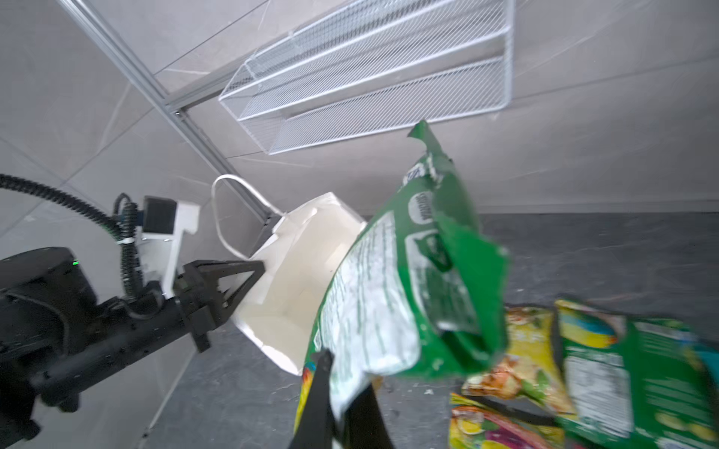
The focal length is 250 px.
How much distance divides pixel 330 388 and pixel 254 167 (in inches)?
31.43

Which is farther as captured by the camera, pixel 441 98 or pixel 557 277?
pixel 557 277

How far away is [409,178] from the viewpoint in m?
0.090

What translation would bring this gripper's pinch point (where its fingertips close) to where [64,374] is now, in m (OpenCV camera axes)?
(-0.225, 0.063, 0.108)

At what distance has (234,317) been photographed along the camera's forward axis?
310mm

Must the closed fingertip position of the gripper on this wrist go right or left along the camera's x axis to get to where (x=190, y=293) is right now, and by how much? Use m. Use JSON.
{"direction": "left", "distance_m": 0.151}

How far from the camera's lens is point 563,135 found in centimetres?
42.1

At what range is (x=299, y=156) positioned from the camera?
0.683 m

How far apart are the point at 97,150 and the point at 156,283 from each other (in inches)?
21.43

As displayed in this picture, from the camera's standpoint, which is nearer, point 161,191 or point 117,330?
point 117,330

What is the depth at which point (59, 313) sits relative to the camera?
19.1cm

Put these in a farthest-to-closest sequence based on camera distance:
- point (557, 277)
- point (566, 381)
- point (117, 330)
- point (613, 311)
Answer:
point (557, 277) > point (613, 311) > point (566, 381) > point (117, 330)

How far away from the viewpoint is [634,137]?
0.389 meters

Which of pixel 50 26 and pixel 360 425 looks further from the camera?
pixel 50 26

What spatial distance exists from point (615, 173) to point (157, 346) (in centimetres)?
71.0

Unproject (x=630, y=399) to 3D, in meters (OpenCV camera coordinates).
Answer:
(0.343, 0.196, 0.300)

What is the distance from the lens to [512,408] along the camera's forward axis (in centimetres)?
35.9

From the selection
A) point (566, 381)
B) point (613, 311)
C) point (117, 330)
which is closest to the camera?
point (117, 330)

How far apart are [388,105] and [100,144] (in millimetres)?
656

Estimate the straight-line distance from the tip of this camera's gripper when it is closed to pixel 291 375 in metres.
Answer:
0.502

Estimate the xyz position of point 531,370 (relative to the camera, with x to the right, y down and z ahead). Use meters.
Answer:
(0.253, 0.185, 0.338)

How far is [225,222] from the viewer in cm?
84.6

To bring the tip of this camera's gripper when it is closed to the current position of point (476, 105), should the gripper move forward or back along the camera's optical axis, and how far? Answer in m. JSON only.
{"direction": "forward", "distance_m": 0.234}

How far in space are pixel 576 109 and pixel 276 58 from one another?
496mm

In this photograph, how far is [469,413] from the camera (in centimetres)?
35.3

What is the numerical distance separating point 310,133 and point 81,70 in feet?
1.764

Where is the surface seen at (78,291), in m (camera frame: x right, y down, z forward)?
(-0.220, 0.052, 0.208)
